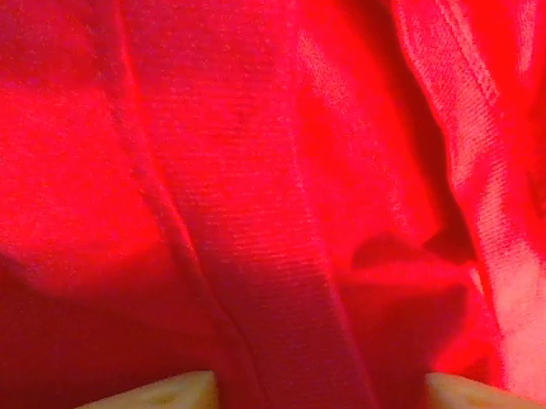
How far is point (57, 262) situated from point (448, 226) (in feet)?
0.21

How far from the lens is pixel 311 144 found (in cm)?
7.6

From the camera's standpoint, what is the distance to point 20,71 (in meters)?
0.08

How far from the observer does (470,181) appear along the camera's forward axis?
80mm

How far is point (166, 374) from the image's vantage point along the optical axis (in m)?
0.09

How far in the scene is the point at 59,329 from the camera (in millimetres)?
86

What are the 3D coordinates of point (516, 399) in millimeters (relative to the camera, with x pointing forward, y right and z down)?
(74, 38, 31)

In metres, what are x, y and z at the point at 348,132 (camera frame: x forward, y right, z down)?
(0.078, 0.012, -0.011)

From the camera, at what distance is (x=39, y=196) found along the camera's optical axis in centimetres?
8.1

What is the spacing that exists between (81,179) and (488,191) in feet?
0.22

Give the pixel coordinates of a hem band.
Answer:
(267, 281)

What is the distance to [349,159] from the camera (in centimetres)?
7.8

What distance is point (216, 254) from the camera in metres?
0.07

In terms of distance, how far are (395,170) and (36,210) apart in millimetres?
58
